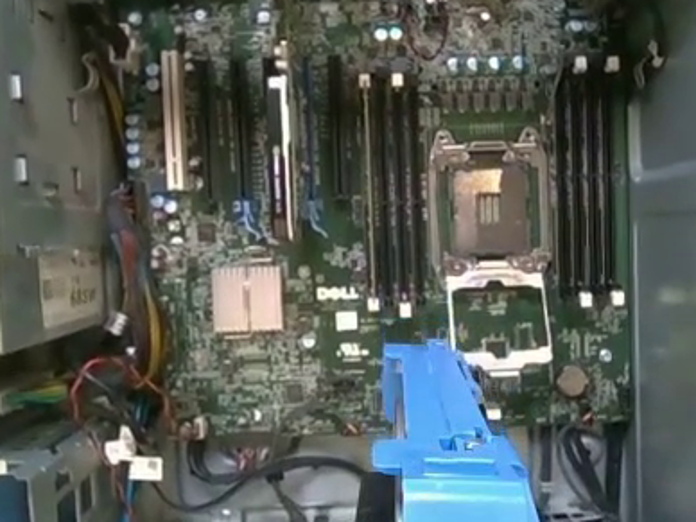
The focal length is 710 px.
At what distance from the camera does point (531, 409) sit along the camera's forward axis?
0.473 m

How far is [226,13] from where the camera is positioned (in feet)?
1.534

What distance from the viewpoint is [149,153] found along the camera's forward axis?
0.468 m

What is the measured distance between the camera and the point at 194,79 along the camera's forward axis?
46.6 centimetres

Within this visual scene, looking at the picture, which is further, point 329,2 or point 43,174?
point 329,2

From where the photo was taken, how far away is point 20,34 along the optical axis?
0.355m

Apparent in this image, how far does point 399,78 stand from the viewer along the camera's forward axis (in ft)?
1.467

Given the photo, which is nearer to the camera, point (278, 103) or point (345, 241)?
point (278, 103)

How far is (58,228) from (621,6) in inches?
14.49

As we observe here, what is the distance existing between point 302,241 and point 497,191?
132 millimetres

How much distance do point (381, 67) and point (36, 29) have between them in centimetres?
19.7

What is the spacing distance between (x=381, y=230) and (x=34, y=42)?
0.223 m

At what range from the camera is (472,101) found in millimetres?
460

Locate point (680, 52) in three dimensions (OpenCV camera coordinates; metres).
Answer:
(0.184, -0.115, 0.384)

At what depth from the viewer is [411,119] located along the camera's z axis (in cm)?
46.1

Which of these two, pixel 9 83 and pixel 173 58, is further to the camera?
pixel 173 58

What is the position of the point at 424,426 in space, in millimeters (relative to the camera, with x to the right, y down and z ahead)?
(17, 37, 156)
